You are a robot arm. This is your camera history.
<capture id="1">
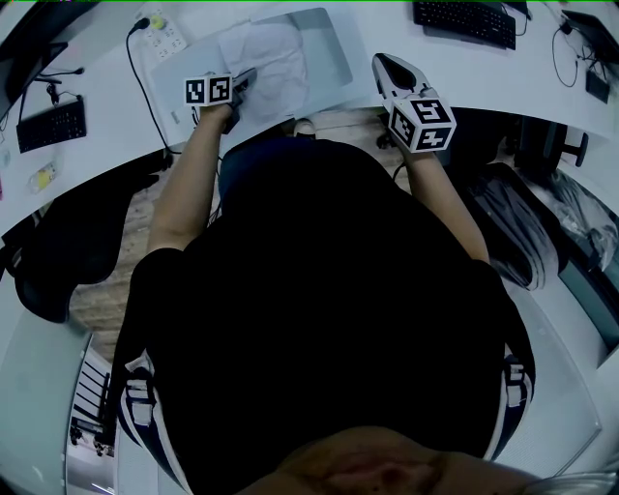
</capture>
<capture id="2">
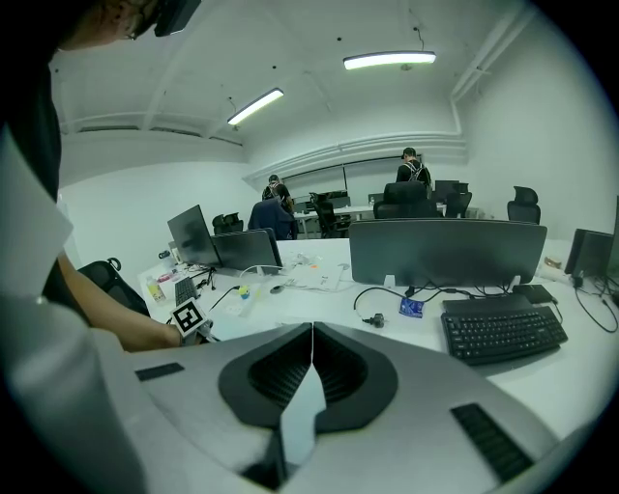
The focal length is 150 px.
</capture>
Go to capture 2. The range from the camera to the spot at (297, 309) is 0.5m.
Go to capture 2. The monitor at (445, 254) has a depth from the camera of 0.4m.
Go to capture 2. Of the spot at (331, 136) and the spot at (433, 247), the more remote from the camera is the spot at (331, 136).
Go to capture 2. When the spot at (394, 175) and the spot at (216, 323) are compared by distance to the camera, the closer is the spot at (216, 323).
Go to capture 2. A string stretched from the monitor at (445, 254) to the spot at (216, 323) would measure 0.9m.
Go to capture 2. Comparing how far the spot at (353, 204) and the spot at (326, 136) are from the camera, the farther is the spot at (353, 204).
